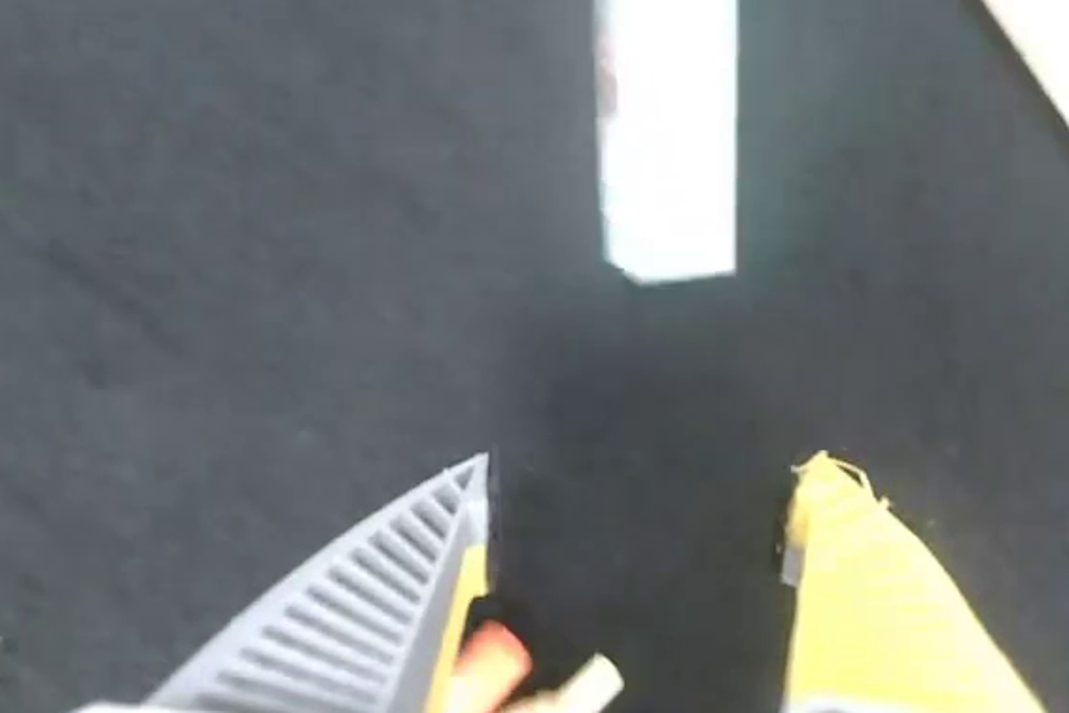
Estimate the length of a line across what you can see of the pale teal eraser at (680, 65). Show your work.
Actual span ≈ 2.2 cm
Edge pixels: (596, 65), (736, 65)
Span in pixels = 736 − 596 = 140 px
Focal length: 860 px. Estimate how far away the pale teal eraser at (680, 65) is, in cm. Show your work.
Distance = focal length × actual span / span in pixels = 860 × 2.2 / 140 = 13.5 cm
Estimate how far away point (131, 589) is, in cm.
14.5
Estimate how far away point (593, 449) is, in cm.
15.3
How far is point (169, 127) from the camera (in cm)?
12.9
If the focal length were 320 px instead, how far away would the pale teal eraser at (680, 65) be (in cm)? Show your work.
Distance = focal length × actual span / span in pixels = 320 × 2.2 / 140 = 5.0 cm
